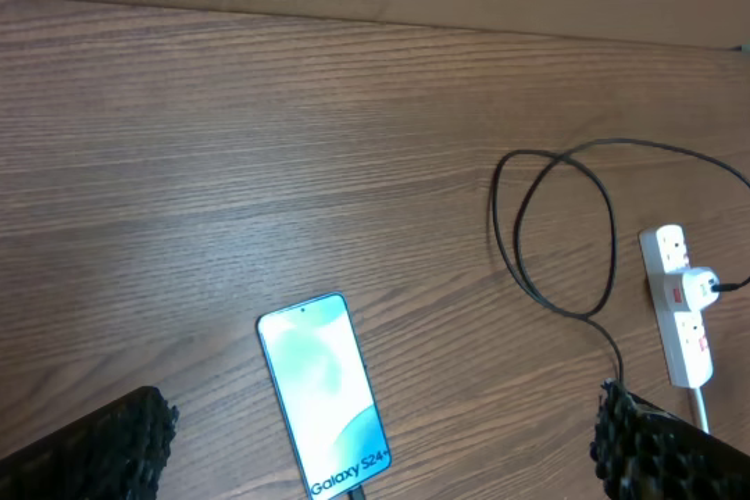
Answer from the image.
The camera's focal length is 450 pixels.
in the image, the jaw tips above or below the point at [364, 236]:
below
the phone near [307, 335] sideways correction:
left 6.4 cm
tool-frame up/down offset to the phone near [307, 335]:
down 15.1 cm
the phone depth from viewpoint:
36.7 cm
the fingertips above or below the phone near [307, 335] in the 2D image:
below
